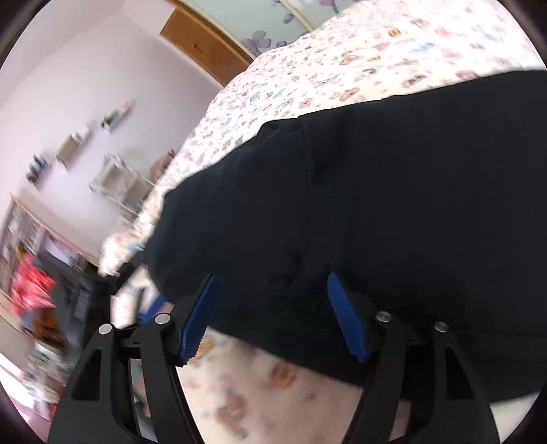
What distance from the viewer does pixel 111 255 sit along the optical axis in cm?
43.8

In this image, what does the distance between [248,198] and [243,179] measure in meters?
0.03

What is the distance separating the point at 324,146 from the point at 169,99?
295.9 centimetres

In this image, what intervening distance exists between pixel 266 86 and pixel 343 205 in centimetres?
56.9

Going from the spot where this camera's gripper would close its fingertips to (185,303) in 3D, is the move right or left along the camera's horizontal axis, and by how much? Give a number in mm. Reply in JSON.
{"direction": "left", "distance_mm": 41}

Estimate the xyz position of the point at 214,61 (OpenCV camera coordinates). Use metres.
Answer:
(-0.896, -2.407, 2.403)

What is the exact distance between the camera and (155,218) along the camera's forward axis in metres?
0.49

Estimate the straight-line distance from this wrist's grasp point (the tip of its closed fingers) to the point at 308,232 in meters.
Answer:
0.04

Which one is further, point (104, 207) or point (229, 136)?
point (104, 207)

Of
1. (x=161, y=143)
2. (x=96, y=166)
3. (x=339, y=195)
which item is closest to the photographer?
(x=339, y=195)

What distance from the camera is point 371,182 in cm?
11.7

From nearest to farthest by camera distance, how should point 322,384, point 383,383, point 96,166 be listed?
1. point 383,383
2. point 322,384
3. point 96,166

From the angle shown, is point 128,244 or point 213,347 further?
point 128,244

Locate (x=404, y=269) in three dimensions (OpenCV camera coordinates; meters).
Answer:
(0.064, 0.023, 0.087)

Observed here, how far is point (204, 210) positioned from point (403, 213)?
0.20m

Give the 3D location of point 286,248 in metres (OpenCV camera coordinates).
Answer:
(0.008, 0.018, 0.140)

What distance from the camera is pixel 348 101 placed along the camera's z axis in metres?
0.21

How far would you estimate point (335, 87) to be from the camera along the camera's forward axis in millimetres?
257

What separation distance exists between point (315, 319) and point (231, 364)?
7.9 cm

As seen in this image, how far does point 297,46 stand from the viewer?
0.67m

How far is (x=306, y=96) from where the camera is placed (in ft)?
1.01

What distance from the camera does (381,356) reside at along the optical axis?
0.05 metres

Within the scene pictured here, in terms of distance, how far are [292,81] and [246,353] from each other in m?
0.50

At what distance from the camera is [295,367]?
0.10 metres

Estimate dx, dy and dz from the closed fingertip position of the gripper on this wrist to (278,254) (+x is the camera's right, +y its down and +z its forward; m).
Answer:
(0.002, -0.014, 0.012)

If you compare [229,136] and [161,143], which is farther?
[161,143]

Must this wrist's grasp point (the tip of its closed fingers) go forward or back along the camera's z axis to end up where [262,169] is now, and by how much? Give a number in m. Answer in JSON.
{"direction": "forward", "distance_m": 0.066}
